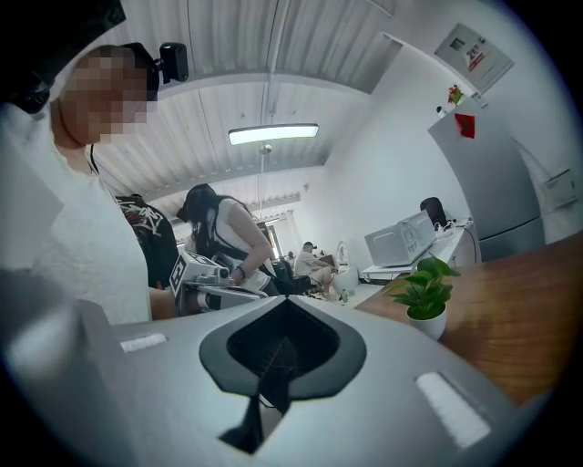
**Question:** Find the distance between the point at 271,106 and the camera.
**Answer:** Around 4.7 feet.

**Question:** Measure the straight-line distance from the point at 185,162 to the point at 303,135.
**Answer:** It's about 6.3 feet.

**Question:** In this image, is the point at 317,153 over 4.8 feet away from the camera?
**Answer:** Yes.

**Question:** At what distance from the camera does the point at 185,162 appear?
**Answer:** Its depth is about 5.8 feet.

